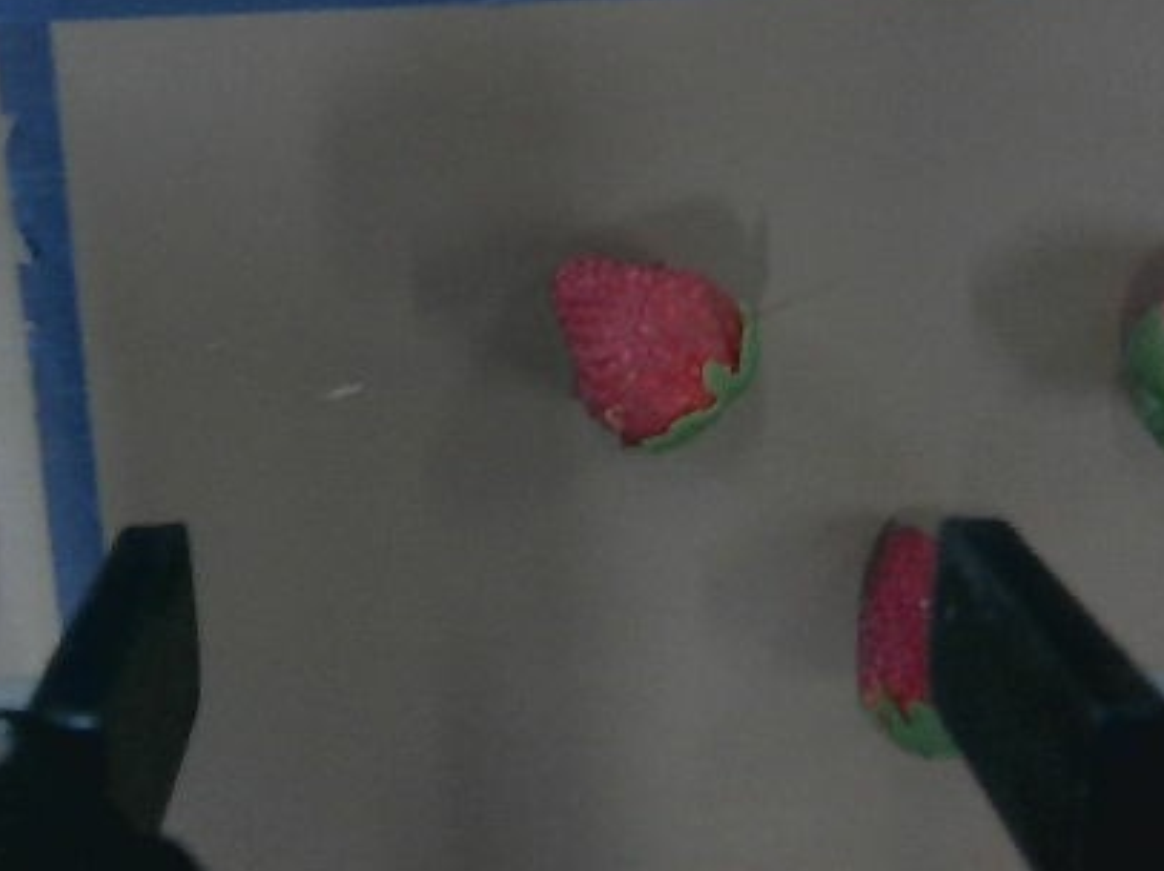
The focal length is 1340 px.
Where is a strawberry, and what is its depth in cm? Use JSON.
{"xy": [660, 339], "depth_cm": 21.5}
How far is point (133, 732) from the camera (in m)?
0.120
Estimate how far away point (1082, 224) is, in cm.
23.7
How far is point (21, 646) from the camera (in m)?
0.249
